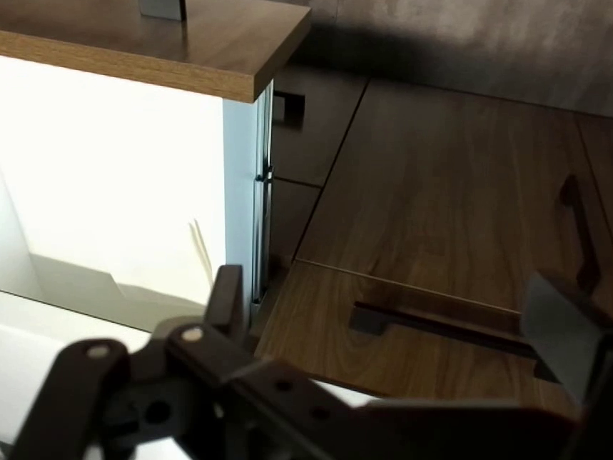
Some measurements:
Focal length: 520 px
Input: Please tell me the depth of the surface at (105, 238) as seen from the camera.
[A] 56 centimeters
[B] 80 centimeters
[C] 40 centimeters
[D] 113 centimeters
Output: [A]
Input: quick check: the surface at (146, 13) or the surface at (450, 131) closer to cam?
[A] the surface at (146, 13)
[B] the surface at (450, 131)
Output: [A]
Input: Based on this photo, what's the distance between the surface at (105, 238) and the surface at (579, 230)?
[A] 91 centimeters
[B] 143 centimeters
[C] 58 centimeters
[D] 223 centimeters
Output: [C]
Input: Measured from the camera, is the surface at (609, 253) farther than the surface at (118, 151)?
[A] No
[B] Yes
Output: [B]
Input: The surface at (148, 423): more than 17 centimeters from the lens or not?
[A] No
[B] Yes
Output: [A]
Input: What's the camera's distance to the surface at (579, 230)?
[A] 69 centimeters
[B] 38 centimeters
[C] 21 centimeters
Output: [A]
